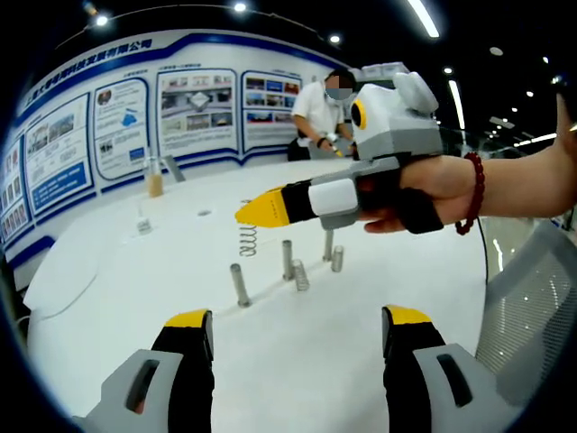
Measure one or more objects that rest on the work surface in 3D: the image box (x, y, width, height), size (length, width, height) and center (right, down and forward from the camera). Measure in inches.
1. metal rod: [230, 263, 22, 45]; [0.5, 0.3, 2.3]; [-2.1, 3.1, 7.8] in

